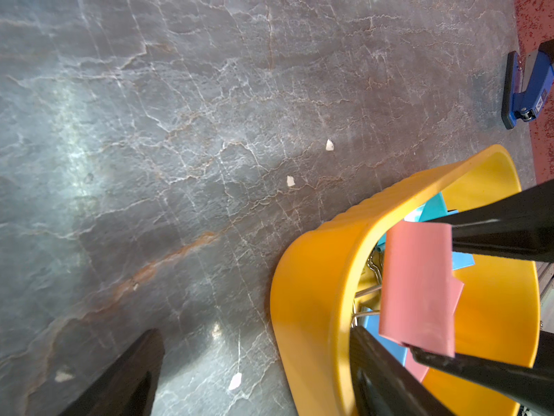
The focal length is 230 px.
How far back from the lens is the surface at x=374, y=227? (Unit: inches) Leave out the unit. 4.0
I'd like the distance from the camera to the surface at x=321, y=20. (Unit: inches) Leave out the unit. 7.5
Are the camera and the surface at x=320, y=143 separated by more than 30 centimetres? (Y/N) N.
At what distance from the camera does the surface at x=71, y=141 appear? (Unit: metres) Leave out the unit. 0.091
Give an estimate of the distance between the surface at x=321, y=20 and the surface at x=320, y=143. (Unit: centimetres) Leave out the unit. 9.4
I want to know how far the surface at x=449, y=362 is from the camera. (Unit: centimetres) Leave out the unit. 10.3
